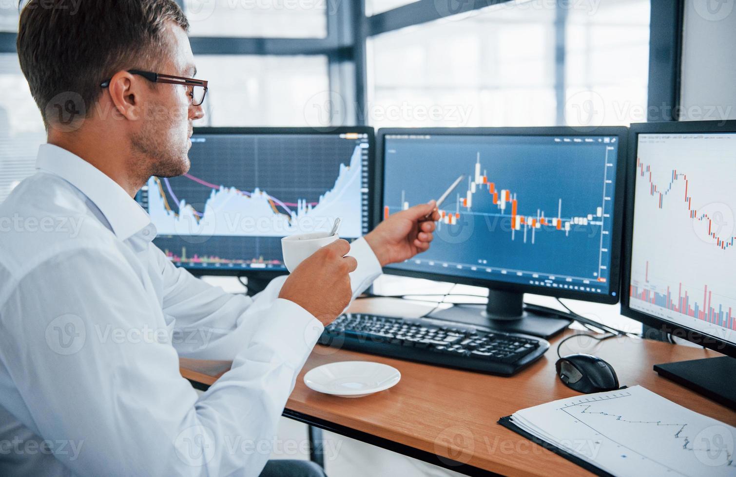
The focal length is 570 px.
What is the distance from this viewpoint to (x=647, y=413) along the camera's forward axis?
2.90 feet

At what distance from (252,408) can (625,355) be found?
0.81 m

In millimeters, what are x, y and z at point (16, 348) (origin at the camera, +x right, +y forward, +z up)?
(-434, 703, -136)

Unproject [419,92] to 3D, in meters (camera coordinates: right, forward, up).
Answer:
(0.20, 2.20, 0.57)

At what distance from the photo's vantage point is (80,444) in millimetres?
695

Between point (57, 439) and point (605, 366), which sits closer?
point (57, 439)

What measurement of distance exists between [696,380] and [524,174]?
548 mm

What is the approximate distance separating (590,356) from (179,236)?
1110 mm

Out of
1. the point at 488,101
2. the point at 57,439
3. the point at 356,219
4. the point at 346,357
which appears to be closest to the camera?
the point at 57,439

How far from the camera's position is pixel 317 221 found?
157cm

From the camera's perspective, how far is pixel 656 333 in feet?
4.46

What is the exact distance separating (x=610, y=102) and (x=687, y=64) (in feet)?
0.96

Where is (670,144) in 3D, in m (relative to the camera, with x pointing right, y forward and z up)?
(0.57, 1.07, 0.18)

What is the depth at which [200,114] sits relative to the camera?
1104 mm

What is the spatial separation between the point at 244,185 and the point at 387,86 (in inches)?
38.0

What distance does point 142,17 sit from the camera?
0.92 meters

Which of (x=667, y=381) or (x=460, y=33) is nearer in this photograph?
(x=667, y=381)

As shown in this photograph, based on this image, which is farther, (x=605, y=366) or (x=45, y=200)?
(x=605, y=366)

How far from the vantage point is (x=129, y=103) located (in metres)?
0.93

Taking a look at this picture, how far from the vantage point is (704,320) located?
101 cm

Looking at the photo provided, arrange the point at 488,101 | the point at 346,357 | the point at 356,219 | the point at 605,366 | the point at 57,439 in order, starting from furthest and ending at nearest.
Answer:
the point at 488,101 → the point at 356,219 → the point at 346,357 → the point at 605,366 → the point at 57,439

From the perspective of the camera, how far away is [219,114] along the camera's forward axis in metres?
2.35

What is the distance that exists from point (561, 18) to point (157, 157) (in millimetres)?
1319
